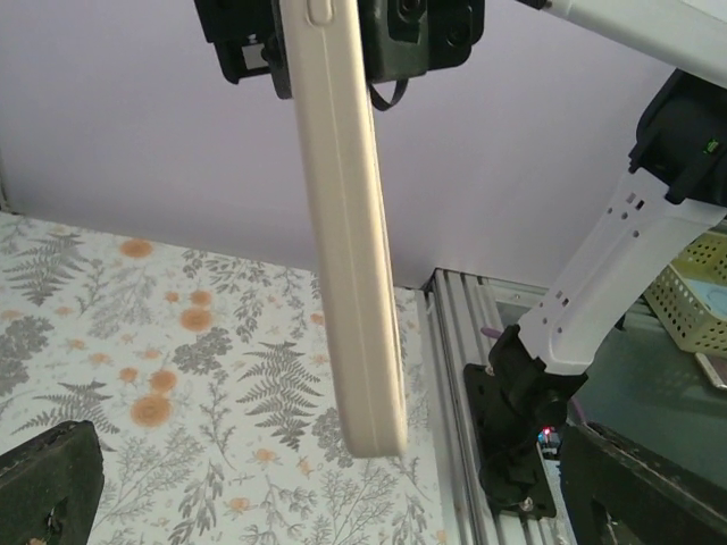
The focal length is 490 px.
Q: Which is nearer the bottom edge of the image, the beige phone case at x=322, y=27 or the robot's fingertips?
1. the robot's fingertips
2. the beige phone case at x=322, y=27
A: 1. the robot's fingertips
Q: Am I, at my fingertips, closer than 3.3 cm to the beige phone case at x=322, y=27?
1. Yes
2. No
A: 2. No
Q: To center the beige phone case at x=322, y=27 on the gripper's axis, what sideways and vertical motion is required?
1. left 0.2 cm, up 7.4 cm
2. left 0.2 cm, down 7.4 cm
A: 1. left 0.2 cm, up 7.4 cm
